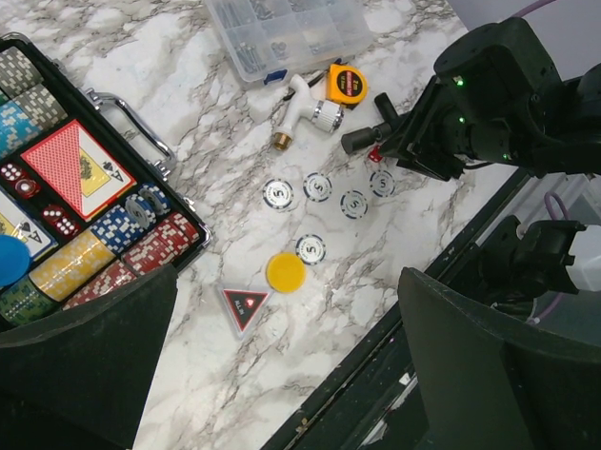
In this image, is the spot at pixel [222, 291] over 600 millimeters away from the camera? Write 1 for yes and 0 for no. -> 0
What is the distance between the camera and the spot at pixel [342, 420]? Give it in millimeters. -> 462 millimeters or so.
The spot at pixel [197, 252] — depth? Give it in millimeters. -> 411 millimeters, roughly.
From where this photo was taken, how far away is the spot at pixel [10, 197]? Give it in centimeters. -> 36.8 centimeters, roughly.
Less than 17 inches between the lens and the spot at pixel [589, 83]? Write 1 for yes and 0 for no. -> 1
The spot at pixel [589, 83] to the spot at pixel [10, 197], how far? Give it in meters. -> About 0.524 meters.
